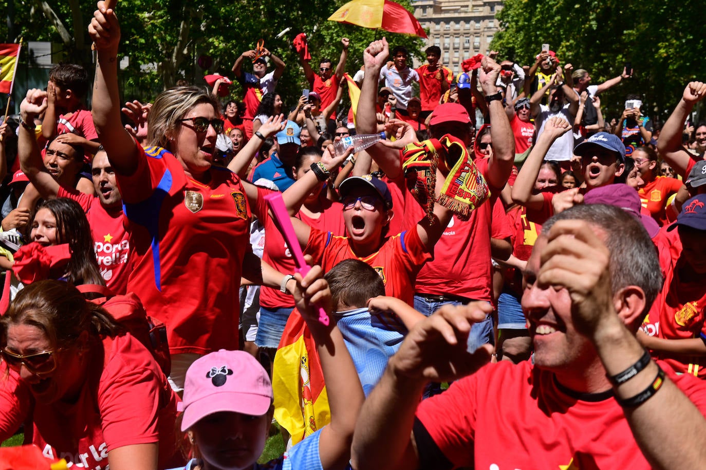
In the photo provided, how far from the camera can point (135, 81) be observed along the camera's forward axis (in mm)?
28297

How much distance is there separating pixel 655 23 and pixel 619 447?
2848cm

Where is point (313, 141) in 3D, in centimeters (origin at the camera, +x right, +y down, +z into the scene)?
(-59, -137, 1151)

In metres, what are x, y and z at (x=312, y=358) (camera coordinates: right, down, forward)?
(-0.21, 0.63, 4.02)

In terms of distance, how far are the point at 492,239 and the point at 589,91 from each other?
9034 millimetres

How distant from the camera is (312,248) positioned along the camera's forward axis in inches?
181

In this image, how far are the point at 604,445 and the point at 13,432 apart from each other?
2.41 meters

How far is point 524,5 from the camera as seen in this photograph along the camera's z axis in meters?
47.2

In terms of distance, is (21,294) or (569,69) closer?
(21,294)

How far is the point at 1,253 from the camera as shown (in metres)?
5.88

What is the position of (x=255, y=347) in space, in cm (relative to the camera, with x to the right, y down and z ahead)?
(-89, 102, 711)

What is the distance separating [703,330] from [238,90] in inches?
1318

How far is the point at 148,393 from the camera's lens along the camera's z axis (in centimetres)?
321

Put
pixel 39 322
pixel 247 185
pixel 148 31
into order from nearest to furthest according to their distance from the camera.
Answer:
pixel 39 322 < pixel 247 185 < pixel 148 31

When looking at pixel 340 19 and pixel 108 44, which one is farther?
pixel 340 19

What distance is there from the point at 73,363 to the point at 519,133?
9114 mm

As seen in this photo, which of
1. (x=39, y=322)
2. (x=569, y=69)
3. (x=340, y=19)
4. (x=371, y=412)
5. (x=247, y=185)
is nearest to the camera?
(x=371, y=412)

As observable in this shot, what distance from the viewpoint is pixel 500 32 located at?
259 ft

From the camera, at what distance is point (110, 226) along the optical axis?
4.95 metres

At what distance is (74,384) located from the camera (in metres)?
3.24

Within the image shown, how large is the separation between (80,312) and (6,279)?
7.28 feet

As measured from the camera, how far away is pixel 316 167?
4797mm

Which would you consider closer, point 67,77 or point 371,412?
point 371,412
